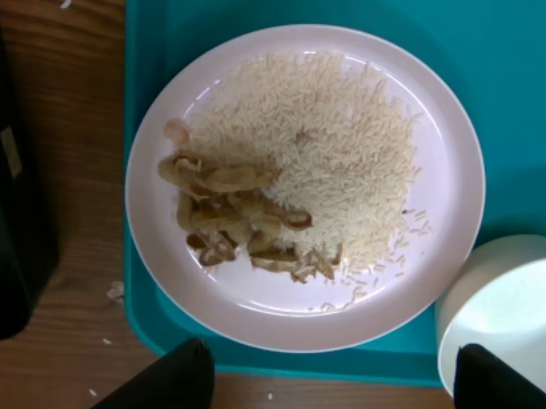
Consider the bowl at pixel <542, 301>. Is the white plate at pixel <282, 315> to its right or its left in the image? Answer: left
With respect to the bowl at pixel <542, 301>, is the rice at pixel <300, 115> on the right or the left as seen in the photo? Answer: left
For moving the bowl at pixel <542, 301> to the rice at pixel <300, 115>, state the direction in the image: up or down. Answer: up
